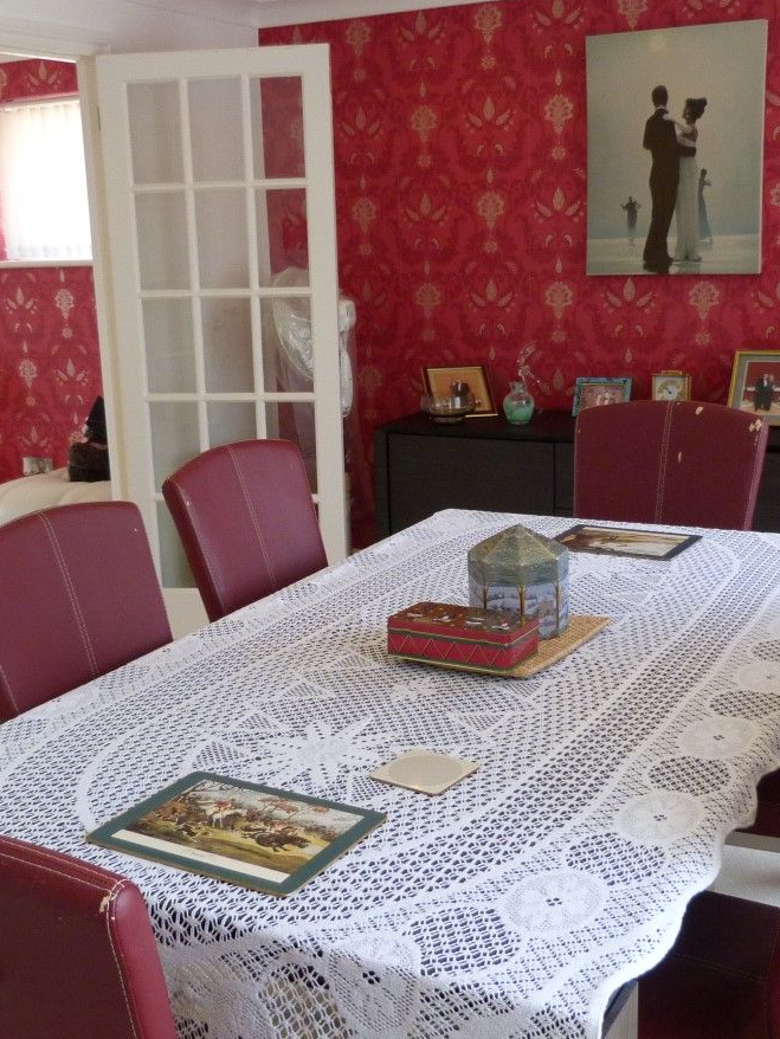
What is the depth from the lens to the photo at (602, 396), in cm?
441.0
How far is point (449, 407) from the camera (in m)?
4.380
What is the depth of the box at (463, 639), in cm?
202.5
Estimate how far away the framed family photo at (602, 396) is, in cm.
441.0
